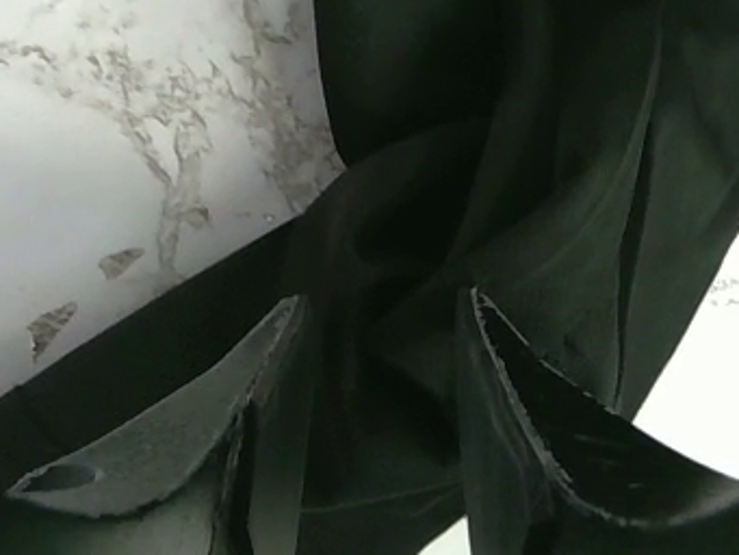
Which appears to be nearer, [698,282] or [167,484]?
[167,484]

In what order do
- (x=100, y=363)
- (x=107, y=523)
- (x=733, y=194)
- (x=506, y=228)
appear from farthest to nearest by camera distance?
1. (x=733, y=194)
2. (x=100, y=363)
3. (x=506, y=228)
4. (x=107, y=523)

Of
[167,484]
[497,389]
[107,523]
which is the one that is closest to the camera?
[107,523]

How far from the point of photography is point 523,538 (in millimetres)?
77

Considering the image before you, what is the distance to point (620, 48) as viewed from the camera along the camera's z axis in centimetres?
16.3

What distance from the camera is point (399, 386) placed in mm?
164

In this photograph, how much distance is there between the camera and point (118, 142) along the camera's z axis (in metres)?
0.168

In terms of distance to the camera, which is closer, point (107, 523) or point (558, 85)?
point (107, 523)

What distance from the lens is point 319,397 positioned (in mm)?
163

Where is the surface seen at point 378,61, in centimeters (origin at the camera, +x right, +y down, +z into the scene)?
(0.2, -4.3, 16.7)

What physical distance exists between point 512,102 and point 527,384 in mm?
74

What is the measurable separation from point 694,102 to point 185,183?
116mm

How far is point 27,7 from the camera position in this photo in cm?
15.0

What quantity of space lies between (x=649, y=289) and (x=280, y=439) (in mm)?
121

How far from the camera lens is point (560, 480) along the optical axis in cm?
7.4

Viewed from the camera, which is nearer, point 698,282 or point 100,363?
point 100,363

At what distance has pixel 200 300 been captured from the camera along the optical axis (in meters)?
0.184

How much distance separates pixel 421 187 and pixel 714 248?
9.0cm

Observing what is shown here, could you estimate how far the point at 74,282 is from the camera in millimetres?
178

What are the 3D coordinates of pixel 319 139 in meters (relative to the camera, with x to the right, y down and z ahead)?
(-0.011, -0.030, 0.186)

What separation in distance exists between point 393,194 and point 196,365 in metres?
0.058

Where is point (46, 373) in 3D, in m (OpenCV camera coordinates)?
(-0.067, 0.020, 0.180)
